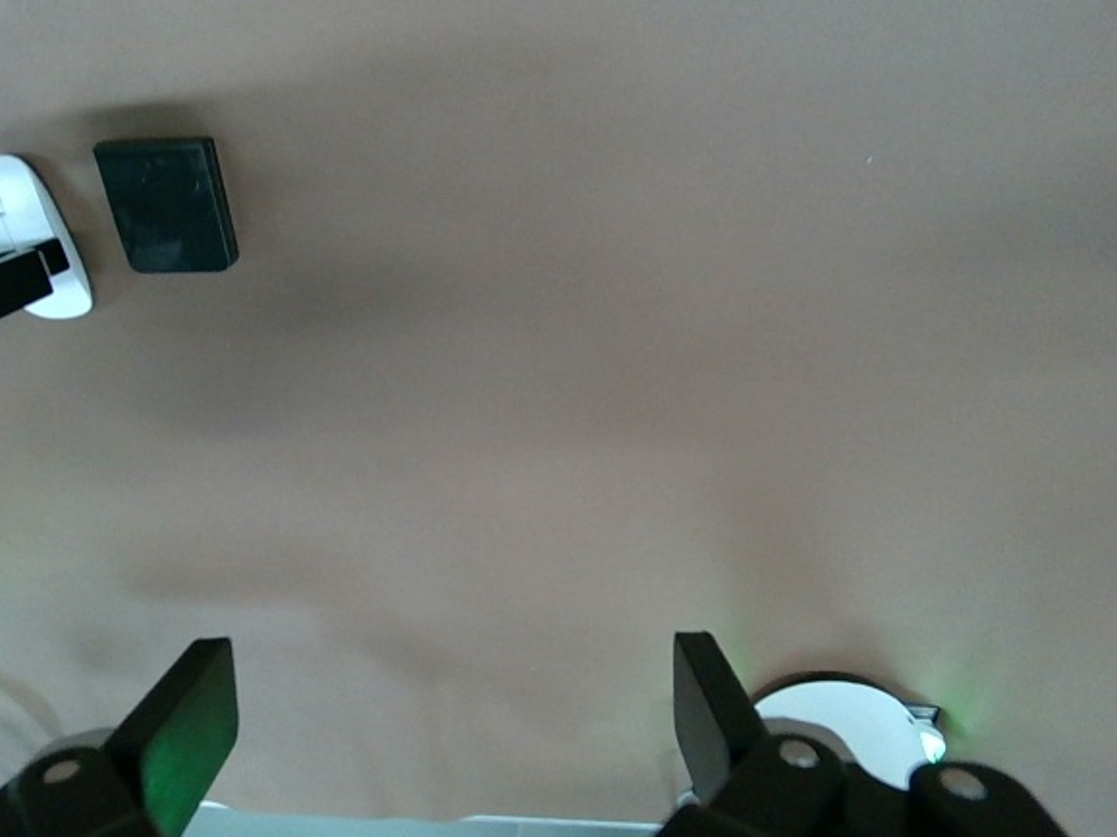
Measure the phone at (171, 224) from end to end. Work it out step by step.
Actual span ≈ 8.3 cm
Edge pixels: (152, 139), (182, 273)
Apparent span = √((182 - 152)² + (273 - 139)²) = 137 px
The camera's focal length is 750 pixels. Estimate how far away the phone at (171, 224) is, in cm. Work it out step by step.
Depth = focal length × actual span / apparent span = 750 × 8.3 / 137 = 45.4 cm
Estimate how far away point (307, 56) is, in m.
0.423
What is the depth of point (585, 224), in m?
0.453
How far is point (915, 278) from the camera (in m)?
0.446
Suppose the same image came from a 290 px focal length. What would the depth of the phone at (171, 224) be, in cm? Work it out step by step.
Depth = focal length × actual span / apparent span = 290 × 8.3 / 137 = 17.6 cm
